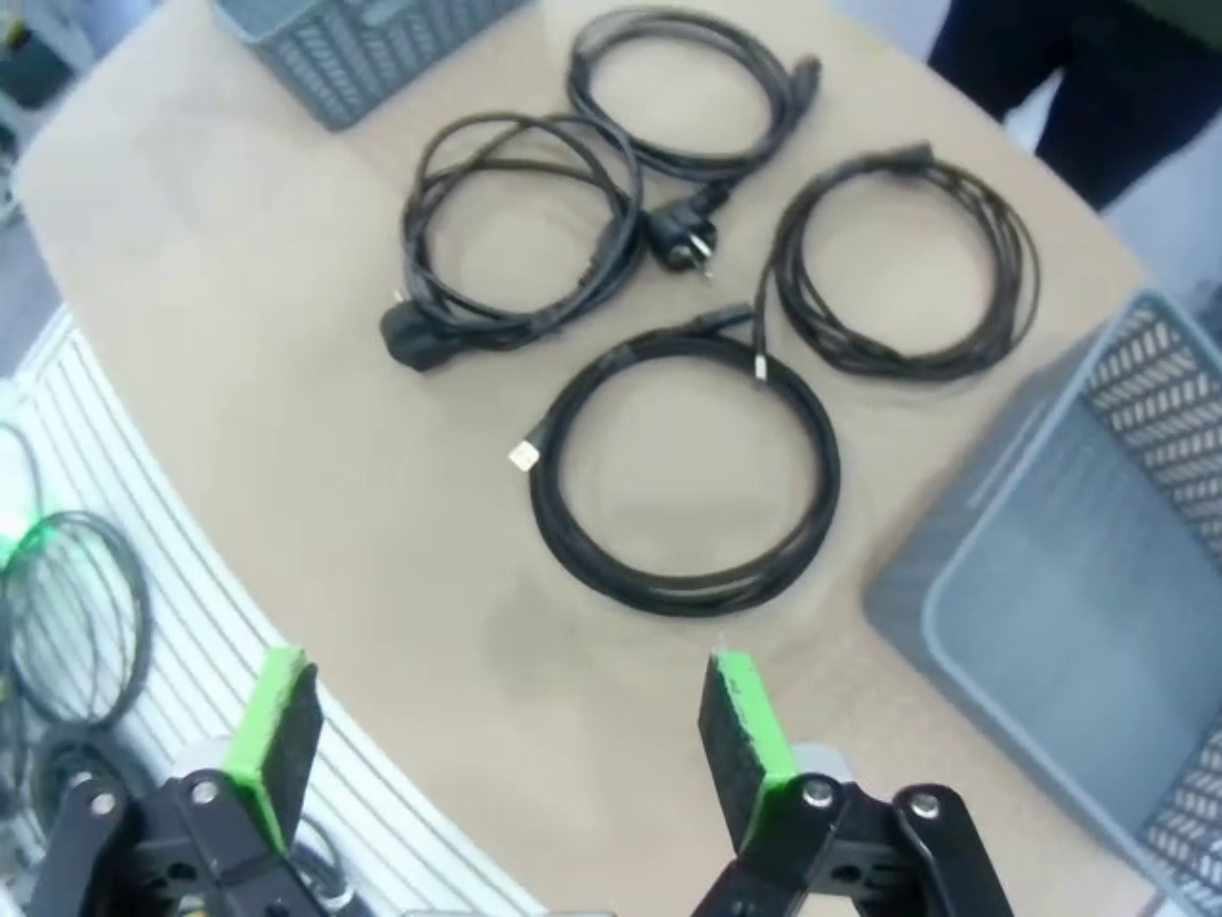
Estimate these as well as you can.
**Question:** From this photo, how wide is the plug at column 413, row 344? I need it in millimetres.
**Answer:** Probably around 30 millimetres.

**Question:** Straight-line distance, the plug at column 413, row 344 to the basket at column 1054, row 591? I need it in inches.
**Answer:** I get 16.1 inches.

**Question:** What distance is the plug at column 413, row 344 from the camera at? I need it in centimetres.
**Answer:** Roughly 37.9 centimetres from the viewpoint.

